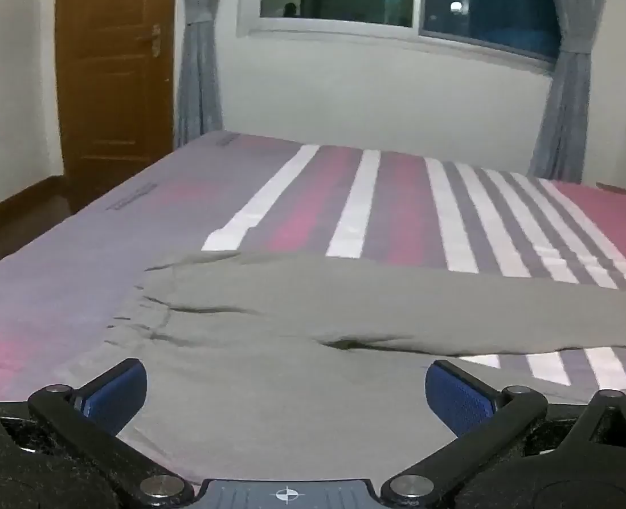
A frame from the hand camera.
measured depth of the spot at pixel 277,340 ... 50.9 centimeters.
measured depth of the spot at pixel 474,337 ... 53.6 centimeters.
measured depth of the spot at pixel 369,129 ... 207.7 centimeters.
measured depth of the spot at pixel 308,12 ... 192.4 centimeters.
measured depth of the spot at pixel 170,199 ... 88.7 centimeters.
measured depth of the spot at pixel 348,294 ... 61.2 centimeters.
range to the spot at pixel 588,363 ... 49.1 centimeters.
